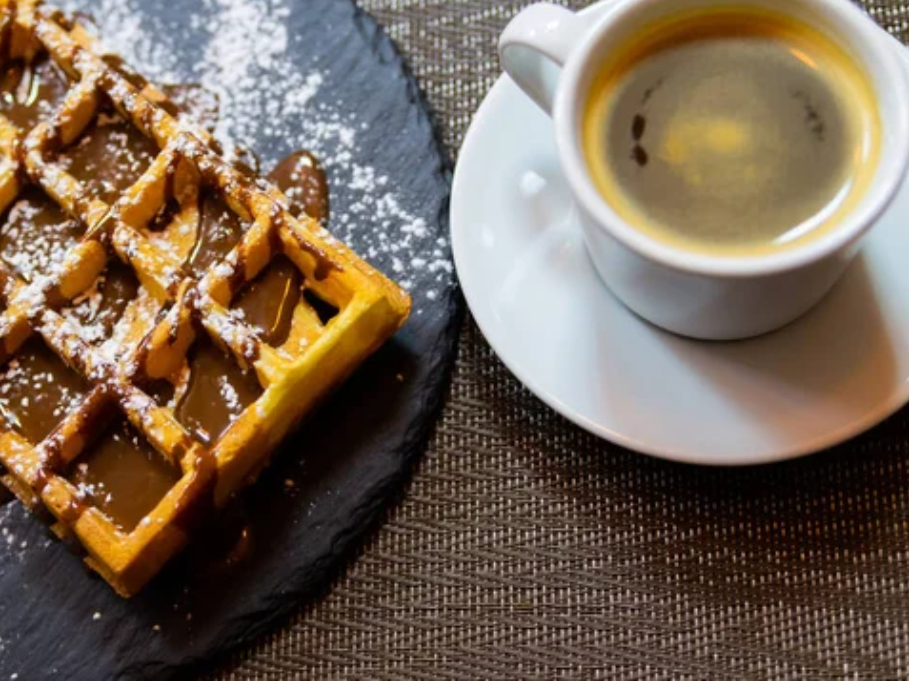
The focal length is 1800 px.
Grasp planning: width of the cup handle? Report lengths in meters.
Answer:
The cup handle has a width of 0.016 m.
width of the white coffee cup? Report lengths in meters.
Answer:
The estimated width of the white coffee cup is 0.082 m.
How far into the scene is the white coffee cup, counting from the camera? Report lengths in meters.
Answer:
The estimated depth of the white coffee cup from the camera is 0.396 m.
